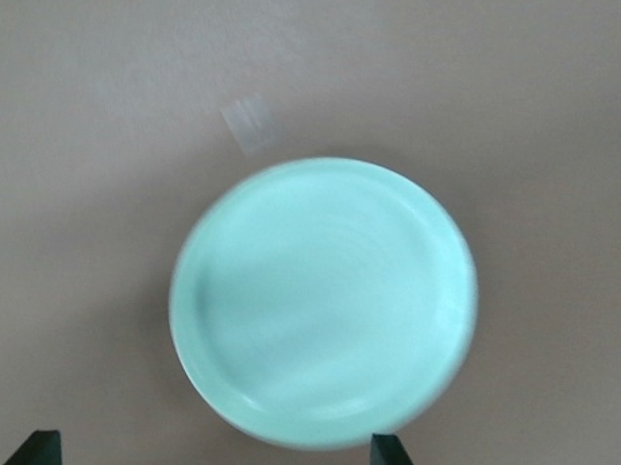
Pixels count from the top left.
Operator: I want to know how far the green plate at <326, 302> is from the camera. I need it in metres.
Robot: ~0.315 metres.
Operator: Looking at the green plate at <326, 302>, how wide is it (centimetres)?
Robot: ~18.5 centimetres.
